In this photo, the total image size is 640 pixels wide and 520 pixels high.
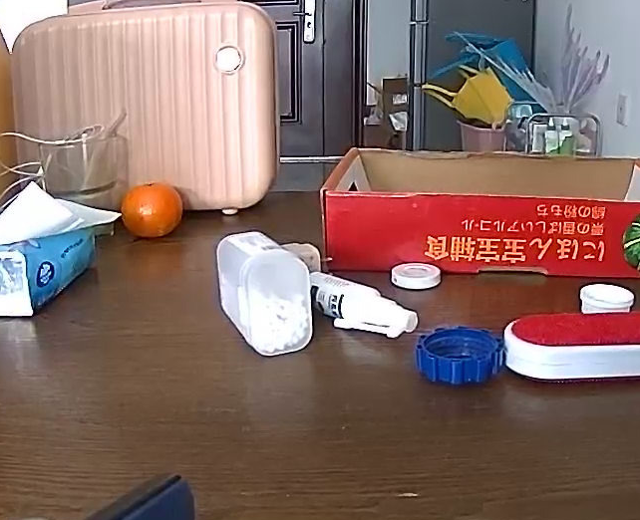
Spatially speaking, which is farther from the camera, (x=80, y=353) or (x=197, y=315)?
(x=197, y=315)

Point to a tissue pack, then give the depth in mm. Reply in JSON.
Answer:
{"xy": [11, 266], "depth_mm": 556}

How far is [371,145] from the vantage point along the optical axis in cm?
477.5

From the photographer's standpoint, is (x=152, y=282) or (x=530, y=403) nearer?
(x=530, y=403)

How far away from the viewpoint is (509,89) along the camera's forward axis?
280.4cm

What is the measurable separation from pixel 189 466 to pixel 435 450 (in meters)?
0.13

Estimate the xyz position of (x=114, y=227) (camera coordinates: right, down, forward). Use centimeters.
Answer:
(-22.9, -3.7, 80.6)

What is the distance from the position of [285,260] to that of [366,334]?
8.2 centimetres

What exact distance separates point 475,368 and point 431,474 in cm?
9.4

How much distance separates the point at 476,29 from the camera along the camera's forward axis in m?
3.25

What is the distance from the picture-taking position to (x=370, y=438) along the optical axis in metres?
0.39

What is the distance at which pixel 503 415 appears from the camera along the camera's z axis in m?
0.40

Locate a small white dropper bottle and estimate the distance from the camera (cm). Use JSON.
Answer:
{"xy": [363, 313], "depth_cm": 51.6}

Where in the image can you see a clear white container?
(265,306)

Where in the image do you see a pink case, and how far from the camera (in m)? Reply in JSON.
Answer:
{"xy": [149, 99], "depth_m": 0.788}

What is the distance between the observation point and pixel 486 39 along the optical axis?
2952 mm

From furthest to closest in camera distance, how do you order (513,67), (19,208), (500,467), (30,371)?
1. (513,67)
2. (19,208)
3. (30,371)
4. (500,467)

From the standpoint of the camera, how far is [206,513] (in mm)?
331

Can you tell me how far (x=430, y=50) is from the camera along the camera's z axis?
3.27 meters

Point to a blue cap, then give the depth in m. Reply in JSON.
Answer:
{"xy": [460, 353], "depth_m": 0.463}

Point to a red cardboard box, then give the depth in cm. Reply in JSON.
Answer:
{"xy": [509, 228], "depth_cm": 61.0}

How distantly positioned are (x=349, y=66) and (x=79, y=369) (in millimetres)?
4747

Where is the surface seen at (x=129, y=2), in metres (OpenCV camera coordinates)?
(-0.238, -0.310, 0.850)
